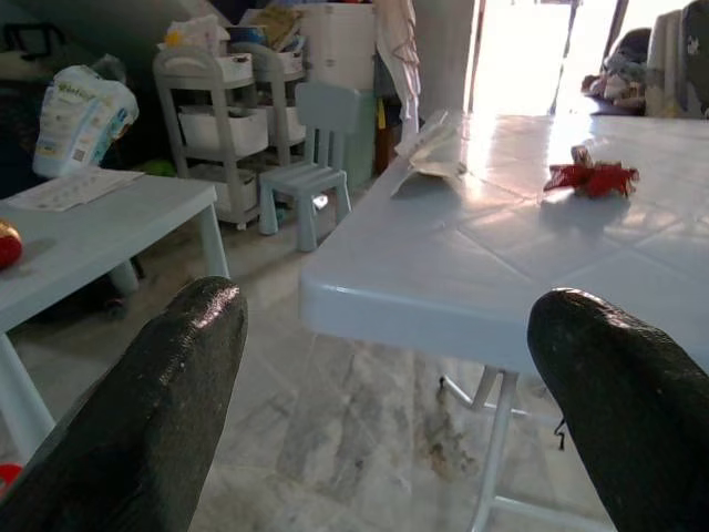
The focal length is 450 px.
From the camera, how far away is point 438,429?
1084 mm

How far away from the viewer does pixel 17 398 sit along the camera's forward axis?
2.776 ft

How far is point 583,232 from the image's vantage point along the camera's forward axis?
385 mm

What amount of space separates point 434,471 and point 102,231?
932 millimetres

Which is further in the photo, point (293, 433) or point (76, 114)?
point (76, 114)

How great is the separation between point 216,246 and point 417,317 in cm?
118.0

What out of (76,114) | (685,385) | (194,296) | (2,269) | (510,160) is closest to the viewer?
(685,385)

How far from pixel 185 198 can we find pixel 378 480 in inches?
33.74

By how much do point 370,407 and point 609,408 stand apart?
1.120 meters

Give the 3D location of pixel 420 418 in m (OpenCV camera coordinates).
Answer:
(0.153, 0.374, 1.114)

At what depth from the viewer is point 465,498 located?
0.937 meters

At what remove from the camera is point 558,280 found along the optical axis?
31.0cm

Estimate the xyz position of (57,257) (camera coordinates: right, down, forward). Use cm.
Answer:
(-62.7, -2.0, 93.4)

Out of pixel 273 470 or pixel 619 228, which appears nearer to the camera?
pixel 619 228

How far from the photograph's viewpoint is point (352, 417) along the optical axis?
1120 mm

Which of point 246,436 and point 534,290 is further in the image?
point 246,436

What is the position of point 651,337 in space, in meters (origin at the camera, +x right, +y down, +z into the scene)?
(0.049, 0.012, 0.075)

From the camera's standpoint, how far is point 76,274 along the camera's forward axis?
35.31 inches

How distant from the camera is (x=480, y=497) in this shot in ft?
2.576

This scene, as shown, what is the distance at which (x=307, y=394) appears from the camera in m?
1.193

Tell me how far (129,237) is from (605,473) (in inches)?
43.14

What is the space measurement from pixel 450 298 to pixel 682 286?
0.533 feet

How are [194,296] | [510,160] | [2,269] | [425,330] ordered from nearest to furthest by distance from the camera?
1. [194,296]
2. [425,330]
3. [510,160]
4. [2,269]
